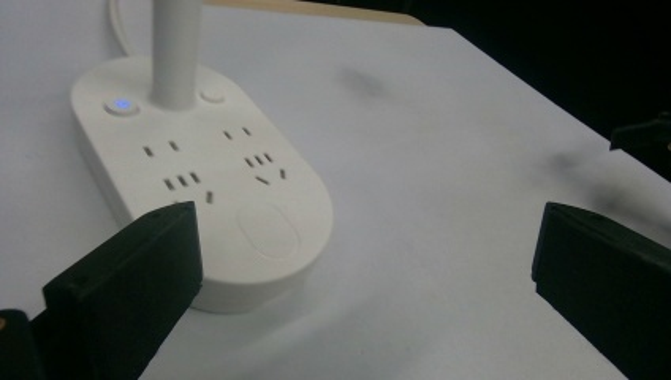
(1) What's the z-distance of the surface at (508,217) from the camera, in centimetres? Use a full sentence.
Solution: In camera coordinates, the surface at (508,217) has a depth of 30.2 cm.
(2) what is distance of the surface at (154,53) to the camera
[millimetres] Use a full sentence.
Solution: Along the camera's viewing axis, the surface at (154,53) is 178 mm out.
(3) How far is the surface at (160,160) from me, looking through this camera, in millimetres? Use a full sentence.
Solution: Seen from the camera, the surface at (160,160) lies at a depth of 170 mm.
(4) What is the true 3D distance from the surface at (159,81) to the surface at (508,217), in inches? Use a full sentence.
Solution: From the surface at (159,81) to the surface at (508,217) it is 11.3 in.
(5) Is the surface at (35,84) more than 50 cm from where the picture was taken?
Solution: no
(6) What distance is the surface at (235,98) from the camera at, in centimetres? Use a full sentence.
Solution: The surface at (235,98) has a depth from the camera of 22.5 cm.
